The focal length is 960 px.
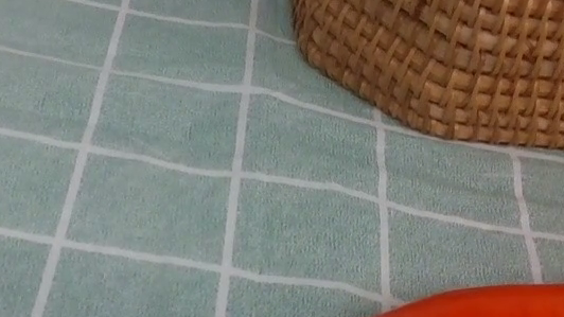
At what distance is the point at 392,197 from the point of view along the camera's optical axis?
1.000 feet

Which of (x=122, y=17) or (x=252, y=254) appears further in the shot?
(x=122, y=17)

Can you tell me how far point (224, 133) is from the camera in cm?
31.0

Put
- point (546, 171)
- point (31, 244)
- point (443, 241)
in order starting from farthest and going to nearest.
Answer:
point (546, 171) → point (443, 241) → point (31, 244)

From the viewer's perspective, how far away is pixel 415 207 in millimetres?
304

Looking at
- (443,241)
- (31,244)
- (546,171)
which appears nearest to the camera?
(31,244)

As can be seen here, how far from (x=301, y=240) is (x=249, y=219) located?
1.6 centimetres

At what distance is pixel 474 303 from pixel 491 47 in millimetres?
93

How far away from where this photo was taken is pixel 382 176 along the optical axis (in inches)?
12.27

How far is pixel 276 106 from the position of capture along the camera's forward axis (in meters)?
0.33

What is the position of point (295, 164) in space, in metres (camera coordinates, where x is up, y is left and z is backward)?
(-0.002, -0.004, -0.306)

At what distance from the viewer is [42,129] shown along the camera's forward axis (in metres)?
0.29

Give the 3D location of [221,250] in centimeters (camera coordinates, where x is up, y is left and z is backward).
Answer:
(-2.6, 1.7, -27.1)

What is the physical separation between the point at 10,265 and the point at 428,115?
0.15m

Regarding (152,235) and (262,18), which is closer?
(152,235)

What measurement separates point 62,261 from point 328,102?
0.395ft

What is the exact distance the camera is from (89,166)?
0.28 metres

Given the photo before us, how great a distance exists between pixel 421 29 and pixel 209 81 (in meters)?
0.07

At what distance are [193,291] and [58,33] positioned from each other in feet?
0.39

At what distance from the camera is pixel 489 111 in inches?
12.79

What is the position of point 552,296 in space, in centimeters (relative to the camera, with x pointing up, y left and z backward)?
(-3.7, -7.1, -25.7)

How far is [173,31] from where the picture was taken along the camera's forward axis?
34.6 centimetres

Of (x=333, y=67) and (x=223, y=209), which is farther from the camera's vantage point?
(x=333, y=67)
